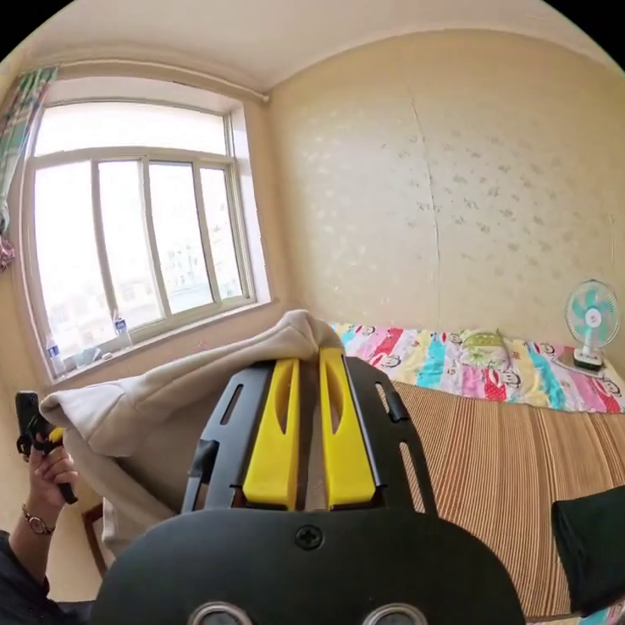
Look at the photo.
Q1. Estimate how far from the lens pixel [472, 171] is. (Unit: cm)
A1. 125.6 cm.

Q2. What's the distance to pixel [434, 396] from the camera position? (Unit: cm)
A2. 93.0 cm.

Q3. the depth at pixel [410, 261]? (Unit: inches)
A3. 66.5 in.

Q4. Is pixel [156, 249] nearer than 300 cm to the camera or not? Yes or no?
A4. Yes.

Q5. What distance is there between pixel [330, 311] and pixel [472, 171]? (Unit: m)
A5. 1.634 m.

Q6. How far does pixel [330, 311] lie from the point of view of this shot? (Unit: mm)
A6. 2213 mm.

